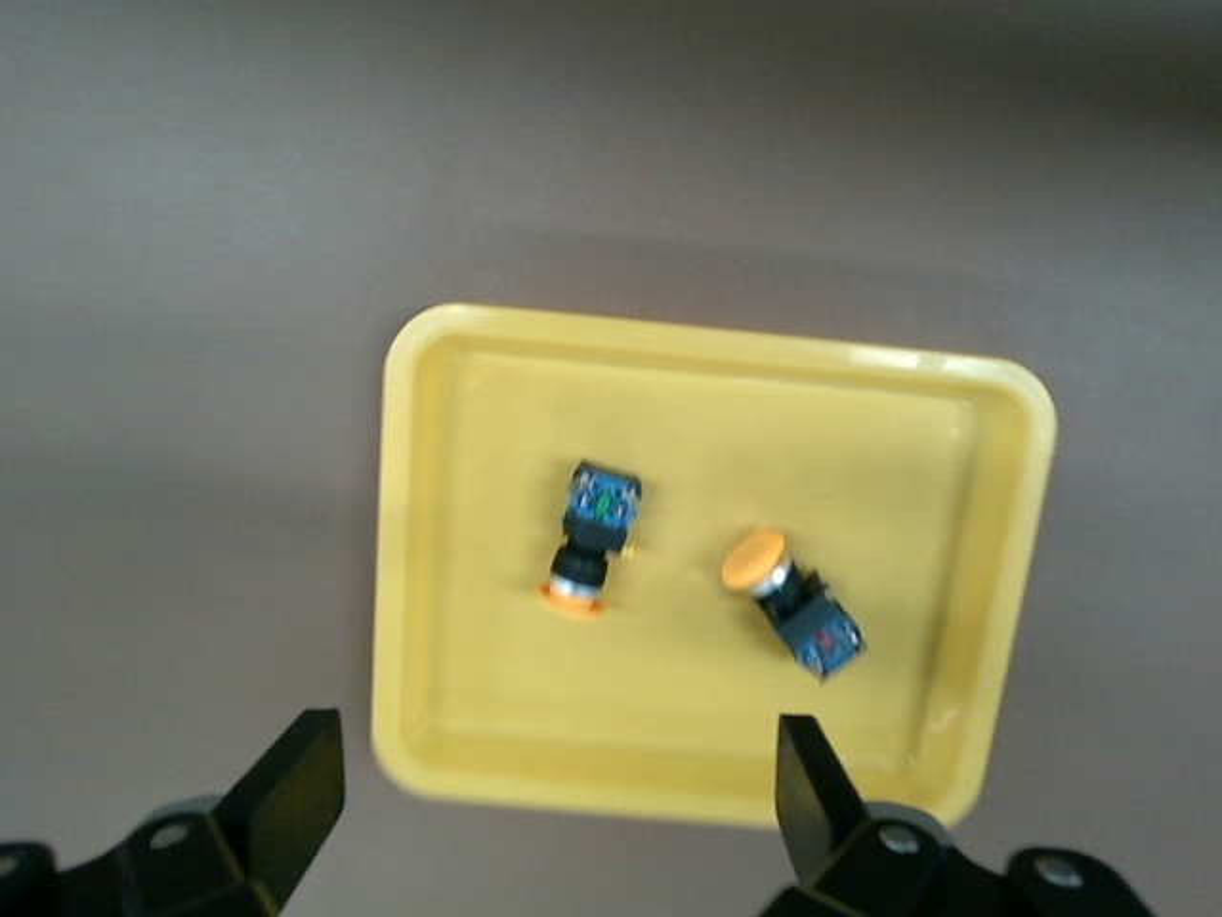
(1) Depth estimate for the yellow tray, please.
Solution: About 39.7 cm from the camera.
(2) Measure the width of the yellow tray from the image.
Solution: Best guess: 33.6 cm.
